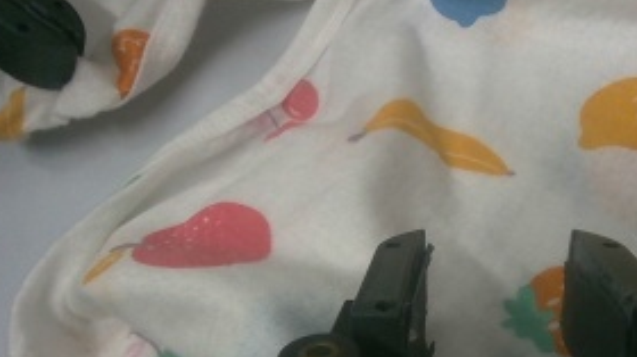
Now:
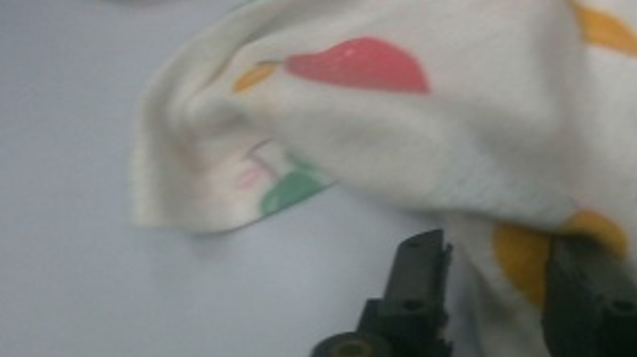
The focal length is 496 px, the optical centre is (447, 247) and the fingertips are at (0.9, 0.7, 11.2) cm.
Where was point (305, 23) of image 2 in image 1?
[178, 194]
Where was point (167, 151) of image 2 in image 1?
[53, 341]
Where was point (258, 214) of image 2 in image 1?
out of view
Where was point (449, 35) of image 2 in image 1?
[295, 189]
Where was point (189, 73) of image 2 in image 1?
[65, 268]
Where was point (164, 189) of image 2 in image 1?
out of view
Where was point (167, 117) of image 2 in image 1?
[51, 309]
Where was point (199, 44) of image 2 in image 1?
[69, 240]
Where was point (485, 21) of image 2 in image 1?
[325, 172]
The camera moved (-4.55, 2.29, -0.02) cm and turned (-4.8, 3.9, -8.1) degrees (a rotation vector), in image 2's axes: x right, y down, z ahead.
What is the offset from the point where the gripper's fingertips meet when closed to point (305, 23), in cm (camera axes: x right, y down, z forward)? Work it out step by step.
In image 1: (178, 194)
Lens distortion: small
Corrected for the turn = (178, 194) rotated by (4.8, -3.9, 8.1) degrees = (142, 106)
Parallax in x = 142 - 305 = -163 px
Pixels from centre = 142 - 447 = -305 px
Depth = (focal length · move right - pixels from centre · move ahead) / parallax = (496 · (-4.55) - (-305) · (-0.02)) / (-163) = (-2256.8 - 6.1) / (-163) = -2262.9 / (-163) = 13.9 cm
Right of the camera = (x - centre x) · depth / focal length = (305 - 447) · 13.9 / 496 = -4.0 cm
Down from the camera = (y - centre y) · depth / focal length = (23 - 247) · 13.9 / 496 = -6.3 cm
Offset = (right, down, depth) - fingertips = (-4.0, -6.3, 13.9) - (0.9, 0.7, 11.2) = (-4.9, -7.0, 2.7) cm
Between the fingers? no
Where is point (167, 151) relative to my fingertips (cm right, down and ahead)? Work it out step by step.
In image 1: (53, 341)
Lens distortion: small
Corrected for the turn = (53, 341) rotated by (4.8, -3.9, 8.1) degrees = (-9, 241)
Parallax in x = -9 - 167 = -176 px
Pixels from centre = -9 - 447 = -456 px
Depth = (focal length · move right - pixels from centre · move ahead) / parallax = (496 · (-4.55) - (-456) · (-0.02)) / (-176) = (-2256.8 - 9.12) / (-176) = -2265.92 / (-176) = 12.9 cm
Right of the camera = (x - centre x) · depth / focal length = (167 - 447) · 12.9 / 496 = -7.3 cm
Down from the camera = (y - centre y) · depth / focal length = (151 - 247) · 12.9 / 496 = -2.5 cm
Offset = (right, down, depth) - fingertips = (-7.3, -2.5, 12.9) - (0.9, 0.7, 11.2) = (-8.2, -3.2, 1.7) cm
Between the fingers? no
